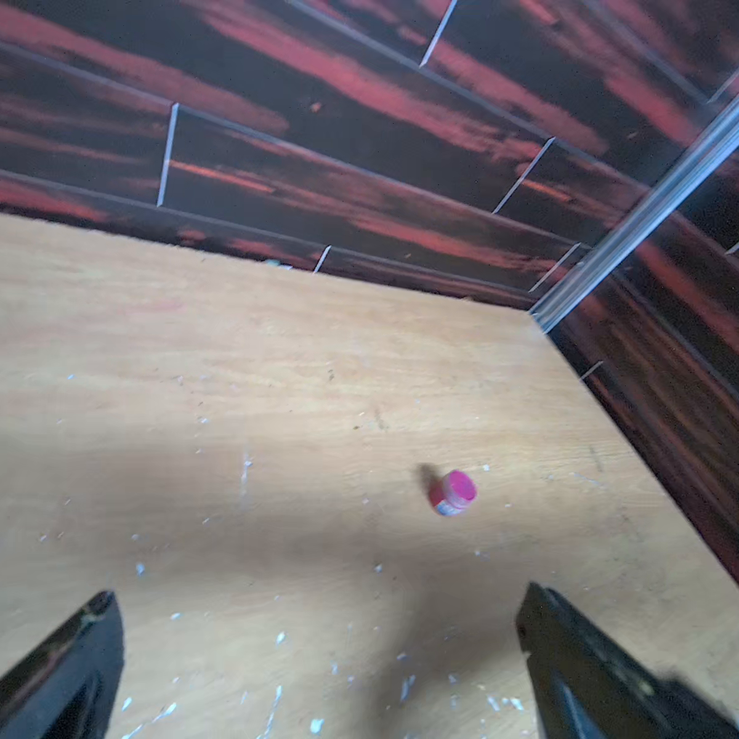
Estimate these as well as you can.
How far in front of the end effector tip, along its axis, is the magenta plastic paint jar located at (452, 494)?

23.9 cm.

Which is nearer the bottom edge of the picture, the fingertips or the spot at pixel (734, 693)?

The spot at pixel (734, 693).

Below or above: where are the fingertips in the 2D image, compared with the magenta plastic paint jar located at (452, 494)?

Below.

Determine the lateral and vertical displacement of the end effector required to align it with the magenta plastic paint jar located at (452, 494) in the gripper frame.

12.8 cm to the right and 18.3 cm down.

